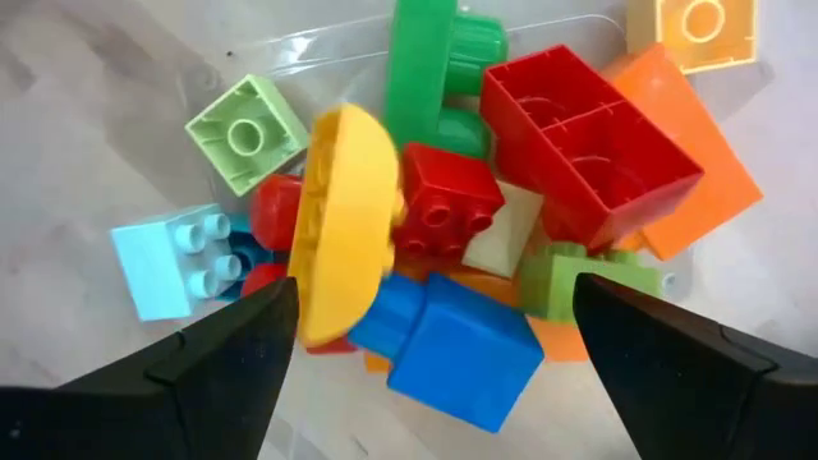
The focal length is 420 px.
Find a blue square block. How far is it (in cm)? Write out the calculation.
Pixel: (469, 358)
Edges: (414, 331), (527, 382)
Apparent size = √((527 − 414)² + (382 − 331)²) = 124 px
Actual size ≈ 3.7 cm
Distance = focal length × actual size ÷ apparent size = 420 × 3.7 ÷ 124 = 12.5 cm
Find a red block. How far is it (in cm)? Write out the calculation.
Pixel: (583, 152)
Edges: (489, 69), (654, 219)
Apparent size = √((654 − 489)² + (219 − 69)²) = 223 px
Actual size ≈ 6.6 cm
Distance = focal length × actual size ÷ apparent size = 420 × 6.6 ÷ 223 = 12.4 cm
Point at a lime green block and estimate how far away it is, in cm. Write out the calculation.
Pixel: (248, 133)
Edges: (211, 161), (286, 104)
Apparent size = √((286 − 211)² + (161 − 104)²) = 94 px
Actual size ≈ 3.5 cm
Distance = focal length × actual size ÷ apparent size = 420 × 3.5 ÷ 94 = 15.6 cm
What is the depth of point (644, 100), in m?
0.129
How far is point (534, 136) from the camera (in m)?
0.120
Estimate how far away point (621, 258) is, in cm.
12.6
